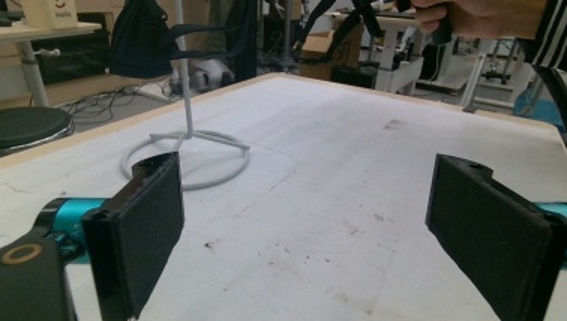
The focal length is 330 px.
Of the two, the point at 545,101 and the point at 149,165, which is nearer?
the point at 149,165

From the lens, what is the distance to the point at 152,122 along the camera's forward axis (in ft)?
1.477

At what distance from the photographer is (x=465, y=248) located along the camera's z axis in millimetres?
85

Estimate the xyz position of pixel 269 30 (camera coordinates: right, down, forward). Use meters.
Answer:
(-0.161, -1.437, 3.562)

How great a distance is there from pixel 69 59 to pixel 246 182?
8.914 ft

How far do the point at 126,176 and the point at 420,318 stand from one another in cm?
28.0

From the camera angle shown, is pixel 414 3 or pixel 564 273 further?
pixel 414 3

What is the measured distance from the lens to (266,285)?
212mm

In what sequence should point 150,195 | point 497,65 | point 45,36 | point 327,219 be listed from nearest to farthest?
1. point 150,195
2. point 327,219
3. point 45,36
4. point 497,65

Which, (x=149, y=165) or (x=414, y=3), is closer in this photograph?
(x=149, y=165)

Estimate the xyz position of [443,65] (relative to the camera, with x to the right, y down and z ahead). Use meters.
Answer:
(1.638, -0.980, 3.364)

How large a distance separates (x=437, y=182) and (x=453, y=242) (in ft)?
0.058

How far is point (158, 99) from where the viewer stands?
2.514 meters

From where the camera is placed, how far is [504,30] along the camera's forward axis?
400mm

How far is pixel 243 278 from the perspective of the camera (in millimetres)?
216

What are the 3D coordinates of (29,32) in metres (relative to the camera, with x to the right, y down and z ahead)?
(-0.970, -0.489, 1.184)

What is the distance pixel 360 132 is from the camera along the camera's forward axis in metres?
0.461

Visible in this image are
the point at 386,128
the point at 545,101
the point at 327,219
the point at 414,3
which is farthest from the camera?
the point at 545,101

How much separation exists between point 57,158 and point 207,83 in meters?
2.206

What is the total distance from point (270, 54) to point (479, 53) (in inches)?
84.11

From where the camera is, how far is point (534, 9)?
0.382 metres

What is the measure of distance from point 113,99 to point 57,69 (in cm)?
42.4

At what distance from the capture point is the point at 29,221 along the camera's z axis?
0.252 metres
